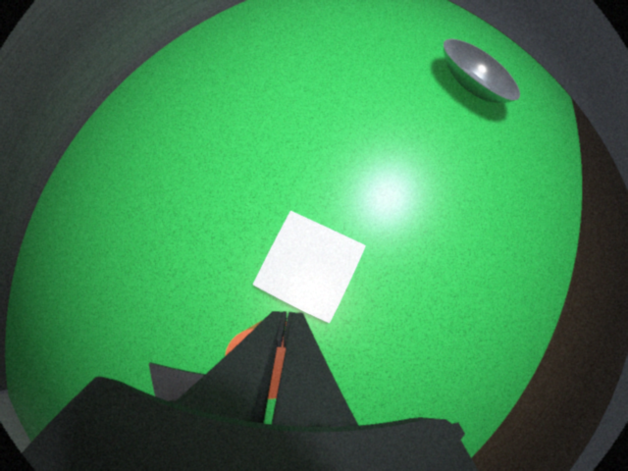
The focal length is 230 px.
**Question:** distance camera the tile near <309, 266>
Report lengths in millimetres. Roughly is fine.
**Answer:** 158 millimetres

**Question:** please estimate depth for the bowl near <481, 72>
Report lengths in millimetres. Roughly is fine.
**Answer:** 205 millimetres

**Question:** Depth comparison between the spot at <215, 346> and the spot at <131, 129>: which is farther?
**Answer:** the spot at <131, 129>

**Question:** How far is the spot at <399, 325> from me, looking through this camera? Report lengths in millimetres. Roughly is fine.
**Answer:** 152 millimetres

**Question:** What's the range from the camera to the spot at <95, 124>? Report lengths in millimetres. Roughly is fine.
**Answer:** 214 millimetres

